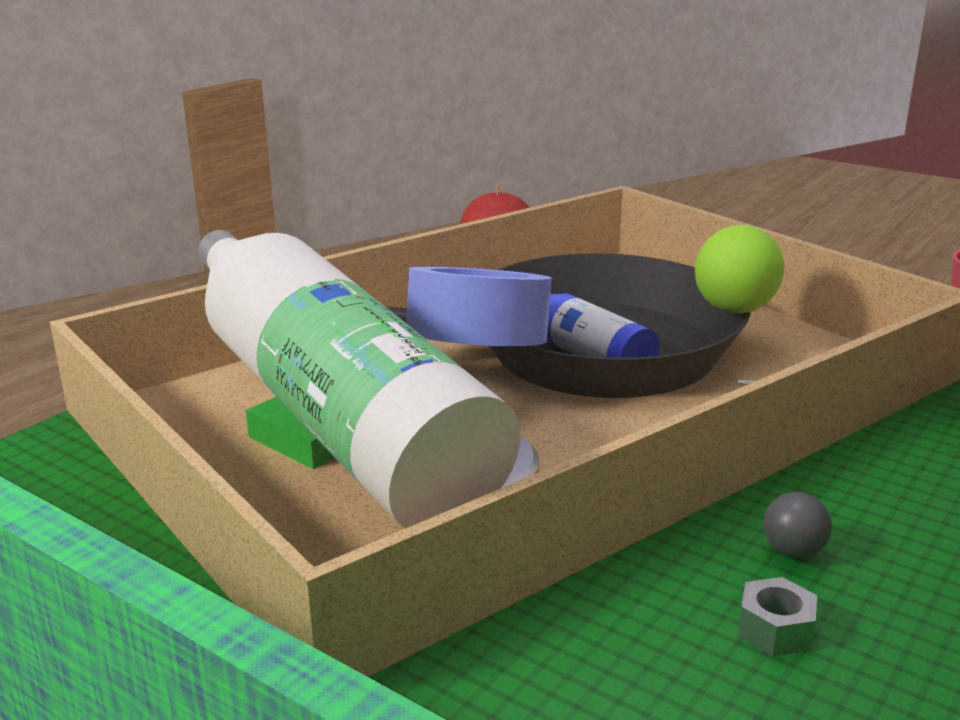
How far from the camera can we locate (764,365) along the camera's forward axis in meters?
0.874

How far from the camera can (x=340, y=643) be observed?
0.523 meters

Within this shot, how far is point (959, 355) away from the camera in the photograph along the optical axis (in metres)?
0.840

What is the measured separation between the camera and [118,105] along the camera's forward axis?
3.450 m

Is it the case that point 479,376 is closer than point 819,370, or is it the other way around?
point 819,370

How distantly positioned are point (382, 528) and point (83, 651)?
29.1 cm

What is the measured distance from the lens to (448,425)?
0.549 metres

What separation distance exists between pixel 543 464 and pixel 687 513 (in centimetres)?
10.9

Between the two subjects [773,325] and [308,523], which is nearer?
[308,523]

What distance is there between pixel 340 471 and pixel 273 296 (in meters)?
0.144

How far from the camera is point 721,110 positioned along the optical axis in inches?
193.29

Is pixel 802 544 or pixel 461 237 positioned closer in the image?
pixel 802 544

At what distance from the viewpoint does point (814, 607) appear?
22.08 inches

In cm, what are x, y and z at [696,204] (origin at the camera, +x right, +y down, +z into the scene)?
(94.6, -68.0, 454.5)

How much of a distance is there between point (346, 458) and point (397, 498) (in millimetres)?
45

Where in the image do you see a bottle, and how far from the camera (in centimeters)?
(596, 330), 83.9 centimeters

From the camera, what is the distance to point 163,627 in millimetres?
338

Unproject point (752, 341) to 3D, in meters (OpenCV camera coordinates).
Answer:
(0.241, -0.016, 0.919)
